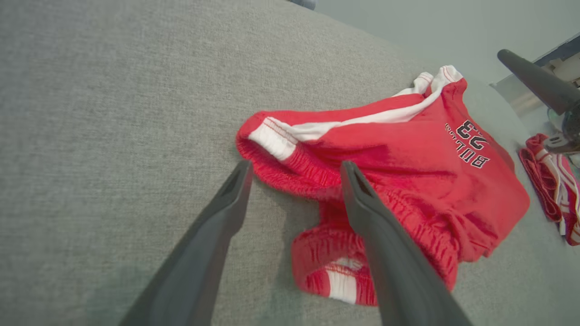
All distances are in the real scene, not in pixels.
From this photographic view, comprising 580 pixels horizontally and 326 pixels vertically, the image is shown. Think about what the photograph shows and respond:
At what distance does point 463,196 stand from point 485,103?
33.7 cm

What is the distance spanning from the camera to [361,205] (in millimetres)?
78

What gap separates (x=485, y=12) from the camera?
630 mm

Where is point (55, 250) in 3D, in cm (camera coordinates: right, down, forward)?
(-10.3, 4.2, 8.8)

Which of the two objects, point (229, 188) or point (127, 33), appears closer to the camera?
point (229, 188)

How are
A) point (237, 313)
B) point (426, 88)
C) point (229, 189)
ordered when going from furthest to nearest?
point (426, 88)
point (237, 313)
point (229, 189)

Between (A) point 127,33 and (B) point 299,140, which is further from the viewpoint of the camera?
(A) point 127,33

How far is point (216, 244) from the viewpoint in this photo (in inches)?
2.64

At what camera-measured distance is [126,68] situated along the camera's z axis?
135 mm

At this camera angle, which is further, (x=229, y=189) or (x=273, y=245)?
(x=273, y=245)

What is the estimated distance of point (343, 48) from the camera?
0.26m

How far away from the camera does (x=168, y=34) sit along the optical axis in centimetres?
15.9

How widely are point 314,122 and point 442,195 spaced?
10.9 cm

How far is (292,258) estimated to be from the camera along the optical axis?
4.92 inches

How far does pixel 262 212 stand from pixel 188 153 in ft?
0.18

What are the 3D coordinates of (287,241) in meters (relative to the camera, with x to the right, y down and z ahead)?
(-0.003, 0.052, 0.130)

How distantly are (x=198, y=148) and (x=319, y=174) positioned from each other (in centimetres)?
7.5

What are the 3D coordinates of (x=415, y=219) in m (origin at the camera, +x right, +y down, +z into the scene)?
(0.067, 0.036, 0.119)

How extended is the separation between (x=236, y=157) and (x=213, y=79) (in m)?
0.06

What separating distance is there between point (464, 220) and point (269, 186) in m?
0.13

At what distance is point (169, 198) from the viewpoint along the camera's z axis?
0.376 ft

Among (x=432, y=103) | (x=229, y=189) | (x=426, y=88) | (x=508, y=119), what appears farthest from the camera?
(x=508, y=119)

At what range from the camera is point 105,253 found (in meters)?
0.10
